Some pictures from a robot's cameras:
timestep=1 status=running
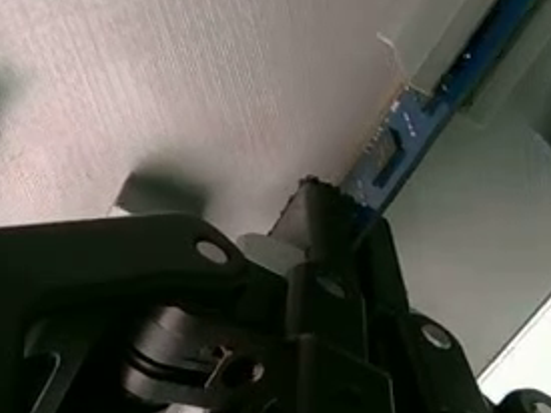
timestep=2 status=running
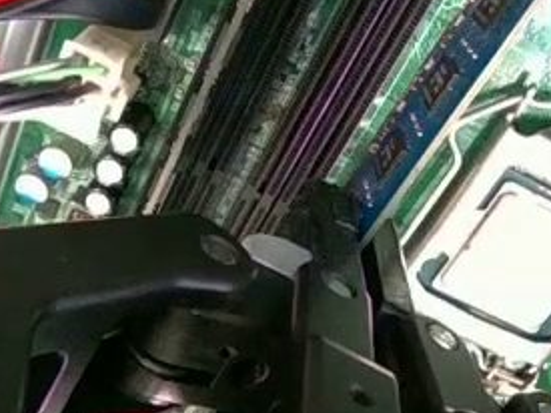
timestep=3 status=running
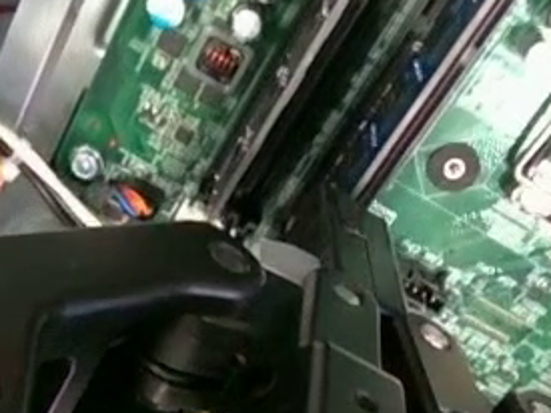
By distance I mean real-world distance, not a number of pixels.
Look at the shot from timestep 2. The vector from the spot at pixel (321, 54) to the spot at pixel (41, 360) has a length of 97mm.
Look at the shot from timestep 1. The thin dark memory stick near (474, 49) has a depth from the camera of 126mm.
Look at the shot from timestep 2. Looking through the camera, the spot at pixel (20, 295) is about 88mm away.
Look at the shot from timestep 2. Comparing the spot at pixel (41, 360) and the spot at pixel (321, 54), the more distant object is the spot at pixel (321, 54).
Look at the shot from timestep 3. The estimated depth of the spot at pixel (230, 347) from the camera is 113mm.
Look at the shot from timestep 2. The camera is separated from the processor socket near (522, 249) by 184mm.
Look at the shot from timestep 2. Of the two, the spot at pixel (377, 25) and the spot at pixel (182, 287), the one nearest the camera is the spot at pixel (182, 287).
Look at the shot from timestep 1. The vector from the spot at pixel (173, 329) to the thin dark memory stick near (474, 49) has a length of 63mm.
